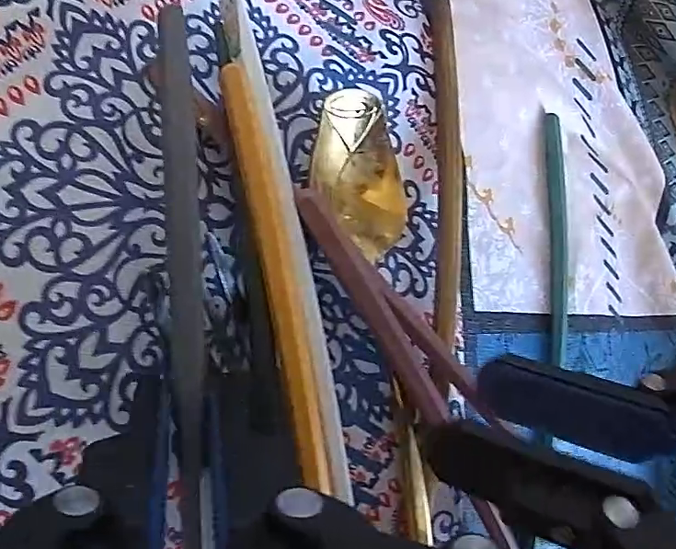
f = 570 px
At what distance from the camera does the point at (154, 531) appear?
approximately 74mm
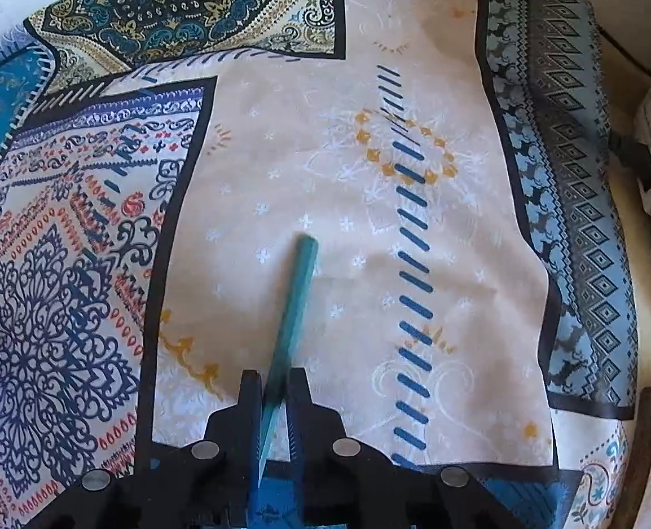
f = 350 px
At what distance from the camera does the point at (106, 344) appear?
approximately 124mm
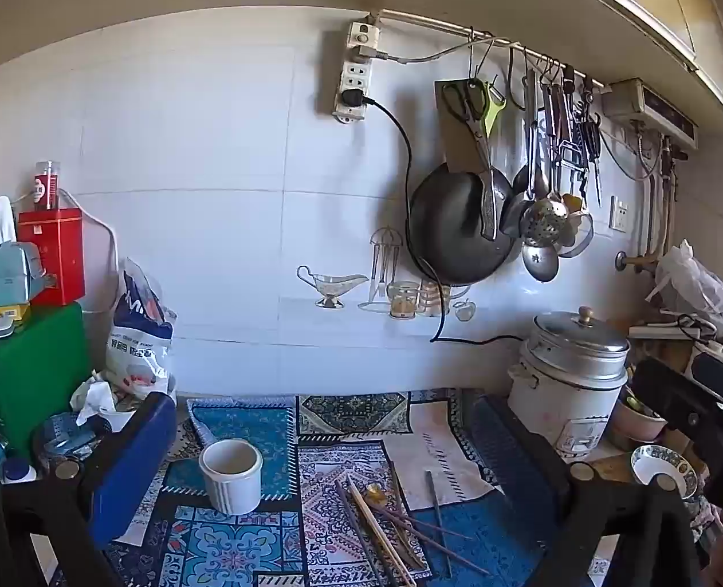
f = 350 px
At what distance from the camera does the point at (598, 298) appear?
approximately 784mm
